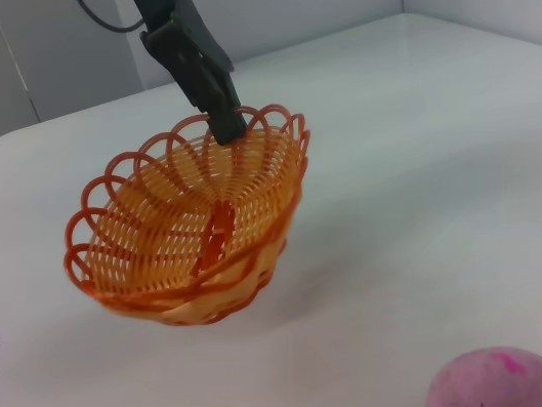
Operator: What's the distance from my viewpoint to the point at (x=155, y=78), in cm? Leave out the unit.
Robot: 86.6
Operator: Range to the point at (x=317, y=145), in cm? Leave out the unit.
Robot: 56.4
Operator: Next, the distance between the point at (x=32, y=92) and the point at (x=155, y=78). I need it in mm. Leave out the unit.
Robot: 432
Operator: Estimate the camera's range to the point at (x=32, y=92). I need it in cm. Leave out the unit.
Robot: 118.5
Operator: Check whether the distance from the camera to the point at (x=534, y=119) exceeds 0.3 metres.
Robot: Yes
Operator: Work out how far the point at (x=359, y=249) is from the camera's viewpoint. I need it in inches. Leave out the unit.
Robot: 16.0
